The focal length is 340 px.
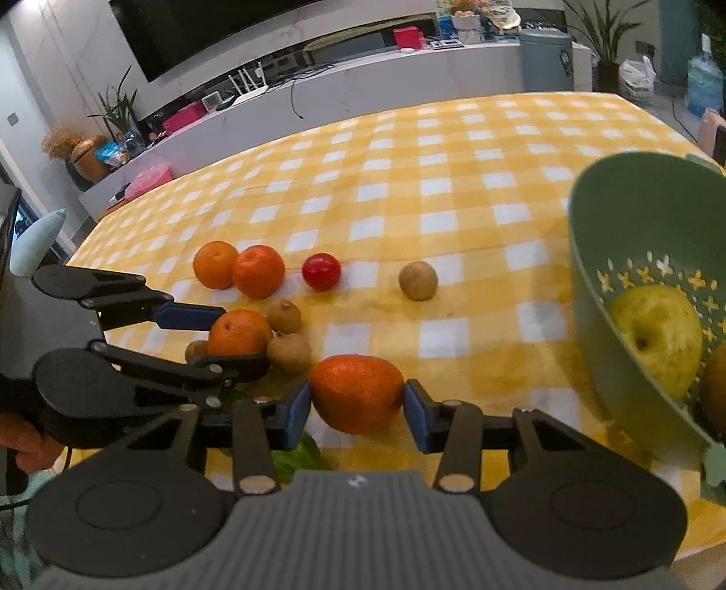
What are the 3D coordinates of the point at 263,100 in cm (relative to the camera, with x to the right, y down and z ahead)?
(-48.9, -105.3, 146.3)

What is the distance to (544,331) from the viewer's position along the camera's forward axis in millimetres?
178

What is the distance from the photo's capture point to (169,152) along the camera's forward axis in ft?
5.564

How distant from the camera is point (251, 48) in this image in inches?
56.33

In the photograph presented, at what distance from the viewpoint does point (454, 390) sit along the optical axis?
0.593ft

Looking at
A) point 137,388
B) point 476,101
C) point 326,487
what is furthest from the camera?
point 476,101

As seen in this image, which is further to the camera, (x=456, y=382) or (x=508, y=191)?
(x=508, y=191)

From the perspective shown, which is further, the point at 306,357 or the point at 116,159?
the point at 116,159

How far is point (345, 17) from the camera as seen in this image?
1.302m

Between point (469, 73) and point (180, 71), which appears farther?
point (180, 71)

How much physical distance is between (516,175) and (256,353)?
28.0 centimetres

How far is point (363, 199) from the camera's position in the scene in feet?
1.070

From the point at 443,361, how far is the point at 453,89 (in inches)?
65.39

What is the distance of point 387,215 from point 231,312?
0.162 metres

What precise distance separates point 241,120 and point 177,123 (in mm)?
549

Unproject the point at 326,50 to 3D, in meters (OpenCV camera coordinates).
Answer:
(-0.176, -1.406, 1.478)

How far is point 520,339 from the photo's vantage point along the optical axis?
0.596 feet

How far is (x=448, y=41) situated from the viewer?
4.210 feet

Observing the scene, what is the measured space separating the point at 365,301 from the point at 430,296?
47 millimetres

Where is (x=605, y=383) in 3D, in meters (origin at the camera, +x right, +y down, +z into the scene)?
(0.108, 0.034, 0.118)

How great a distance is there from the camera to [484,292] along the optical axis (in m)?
0.214

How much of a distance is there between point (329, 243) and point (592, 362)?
23.1cm

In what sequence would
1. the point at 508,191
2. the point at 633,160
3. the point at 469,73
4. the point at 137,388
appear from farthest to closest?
the point at 469,73
the point at 508,191
the point at 633,160
the point at 137,388
